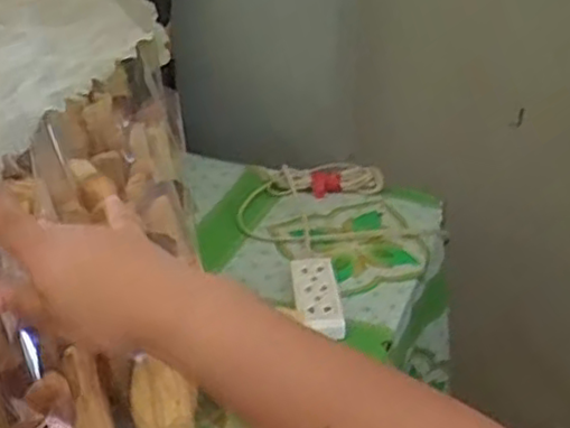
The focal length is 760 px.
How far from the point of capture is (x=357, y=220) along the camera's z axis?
86.7cm

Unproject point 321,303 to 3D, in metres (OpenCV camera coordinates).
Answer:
(0.035, 0.084, 0.714)

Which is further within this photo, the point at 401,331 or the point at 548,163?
the point at 548,163

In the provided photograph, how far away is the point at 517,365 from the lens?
169.1cm

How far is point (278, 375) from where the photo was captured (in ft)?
1.115

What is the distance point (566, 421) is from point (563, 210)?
0.548 meters

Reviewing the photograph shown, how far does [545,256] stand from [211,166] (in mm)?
820

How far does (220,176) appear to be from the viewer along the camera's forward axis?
3.059ft

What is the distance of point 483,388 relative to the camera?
1753 mm

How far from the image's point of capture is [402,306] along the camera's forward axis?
756mm

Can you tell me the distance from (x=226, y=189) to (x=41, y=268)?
20.97 inches

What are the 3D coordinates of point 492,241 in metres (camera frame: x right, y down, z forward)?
(0.434, 0.057, 1.584)

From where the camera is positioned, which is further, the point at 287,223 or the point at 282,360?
the point at 287,223

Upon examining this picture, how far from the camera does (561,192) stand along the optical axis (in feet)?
4.479

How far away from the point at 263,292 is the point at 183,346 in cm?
43.1

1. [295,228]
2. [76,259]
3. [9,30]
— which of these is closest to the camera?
[76,259]

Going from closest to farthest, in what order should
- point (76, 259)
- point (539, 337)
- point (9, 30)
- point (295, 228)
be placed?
point (76, 259)
point (9, 30)
point (295, 228)
point (539, 337)

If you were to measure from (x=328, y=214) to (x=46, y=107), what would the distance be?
37.7cm

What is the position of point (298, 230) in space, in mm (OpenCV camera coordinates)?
(15, 18, 831)

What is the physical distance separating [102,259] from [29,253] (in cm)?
4.3

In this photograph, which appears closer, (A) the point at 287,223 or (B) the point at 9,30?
(B) the point at 9,30

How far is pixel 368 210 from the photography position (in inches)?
34.54

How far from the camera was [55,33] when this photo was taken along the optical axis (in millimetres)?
735
